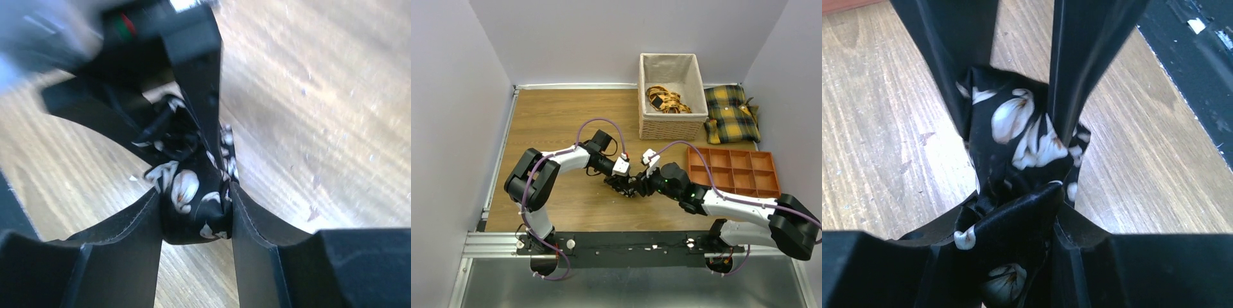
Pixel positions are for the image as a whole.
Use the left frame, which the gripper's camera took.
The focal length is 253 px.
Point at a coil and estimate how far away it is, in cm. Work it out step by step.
Pixel: (190, 189)
Opposite edges: (177, 97), (196, 243)
Apparent span = sqrt((196 - 177)^2 + (243 - 97)^2) = 147 px
True span ≈ 7.6 cm
Depth = focal length * true span / apparent span = 253 * 7.6 / 147 = 13.1 cm
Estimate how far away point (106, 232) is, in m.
0.079
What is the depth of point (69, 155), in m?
0.275
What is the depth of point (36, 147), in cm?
28.4
